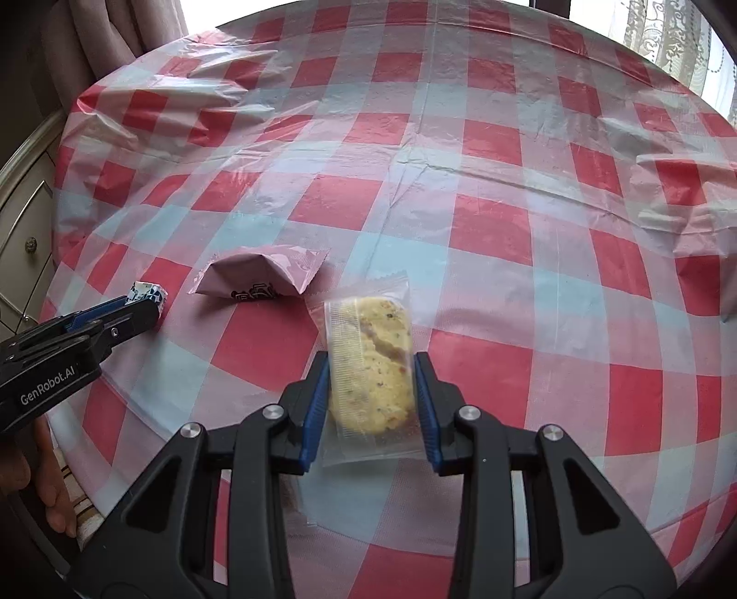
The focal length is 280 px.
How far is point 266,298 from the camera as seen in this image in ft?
0.516

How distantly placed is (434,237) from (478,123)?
0.156 m

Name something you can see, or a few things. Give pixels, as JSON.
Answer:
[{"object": "clear-wrapped biscuit", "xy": [376, 369]}, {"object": "knob", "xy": [30, 244]}]

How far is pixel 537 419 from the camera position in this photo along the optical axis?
11.0cm

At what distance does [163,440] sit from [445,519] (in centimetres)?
15.5

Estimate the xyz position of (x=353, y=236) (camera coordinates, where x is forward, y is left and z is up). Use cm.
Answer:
(17.7, 1.3, 3.2)

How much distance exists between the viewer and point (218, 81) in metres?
0.276

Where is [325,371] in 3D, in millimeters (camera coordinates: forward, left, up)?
(108, 19, -33)

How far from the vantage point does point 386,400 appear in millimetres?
107

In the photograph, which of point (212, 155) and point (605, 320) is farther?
point (212, 155)

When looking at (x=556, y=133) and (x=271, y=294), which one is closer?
(x=271, y=294)

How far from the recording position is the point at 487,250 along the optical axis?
0.164m

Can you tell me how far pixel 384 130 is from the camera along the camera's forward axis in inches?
9.61

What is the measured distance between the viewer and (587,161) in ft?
0.646

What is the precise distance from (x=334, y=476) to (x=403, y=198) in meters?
0.175

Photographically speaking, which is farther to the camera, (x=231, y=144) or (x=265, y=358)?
(x=231, y=144)

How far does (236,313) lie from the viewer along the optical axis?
0.503 feet

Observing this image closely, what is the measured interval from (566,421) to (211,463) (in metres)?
0.153
